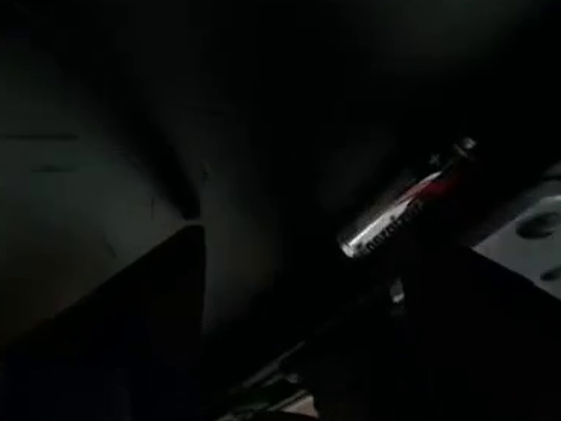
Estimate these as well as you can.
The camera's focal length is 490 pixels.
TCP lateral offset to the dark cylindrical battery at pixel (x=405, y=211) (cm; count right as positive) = 3
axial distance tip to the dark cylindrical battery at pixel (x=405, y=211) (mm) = 13
